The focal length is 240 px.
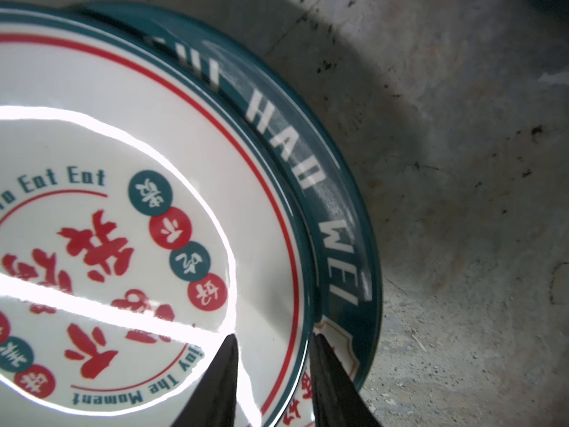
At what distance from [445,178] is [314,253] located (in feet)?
0.20

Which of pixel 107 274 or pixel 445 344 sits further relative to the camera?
pixel 445 344

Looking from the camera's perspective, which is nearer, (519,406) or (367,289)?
(367,289)

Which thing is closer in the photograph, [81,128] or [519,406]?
[81,128]

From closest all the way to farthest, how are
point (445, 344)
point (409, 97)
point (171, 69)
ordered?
point (171, 69)
point (409, 97)
point (445, 344)

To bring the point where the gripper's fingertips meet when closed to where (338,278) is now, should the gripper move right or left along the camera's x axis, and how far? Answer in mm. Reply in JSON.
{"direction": "right", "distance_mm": 25}

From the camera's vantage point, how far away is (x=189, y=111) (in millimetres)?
82

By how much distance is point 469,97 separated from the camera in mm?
92

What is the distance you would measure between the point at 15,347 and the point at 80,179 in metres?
0.08

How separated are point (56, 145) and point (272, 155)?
0.285 ft

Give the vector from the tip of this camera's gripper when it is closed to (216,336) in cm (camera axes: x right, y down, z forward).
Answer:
(-2.7, 0.5, 1.8)

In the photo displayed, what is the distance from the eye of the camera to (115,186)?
0.10m

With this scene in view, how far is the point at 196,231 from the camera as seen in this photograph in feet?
0.34

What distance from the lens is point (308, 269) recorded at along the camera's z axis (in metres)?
0.09

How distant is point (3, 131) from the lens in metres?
0.09

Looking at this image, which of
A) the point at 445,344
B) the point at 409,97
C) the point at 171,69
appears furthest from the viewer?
the point at 445,344

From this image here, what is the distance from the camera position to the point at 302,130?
2.85 inches

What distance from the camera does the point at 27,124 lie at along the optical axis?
8.7 cm

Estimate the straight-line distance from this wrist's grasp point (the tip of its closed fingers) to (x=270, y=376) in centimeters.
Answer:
2.4

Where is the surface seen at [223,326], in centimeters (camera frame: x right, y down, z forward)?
(-2.9, 5.0, 11.2)

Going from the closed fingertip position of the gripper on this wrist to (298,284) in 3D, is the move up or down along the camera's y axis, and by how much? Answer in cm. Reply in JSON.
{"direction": "up", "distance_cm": 2.3}

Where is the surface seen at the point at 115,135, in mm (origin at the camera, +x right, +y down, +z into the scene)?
(-66, -28, 91)

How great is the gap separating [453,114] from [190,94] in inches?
3.84

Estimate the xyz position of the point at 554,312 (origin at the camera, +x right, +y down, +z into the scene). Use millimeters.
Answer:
(117, 41, 110)

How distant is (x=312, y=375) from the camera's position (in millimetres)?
101

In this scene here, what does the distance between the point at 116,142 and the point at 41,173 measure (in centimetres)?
3.4

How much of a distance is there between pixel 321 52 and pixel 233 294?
4.07 inches
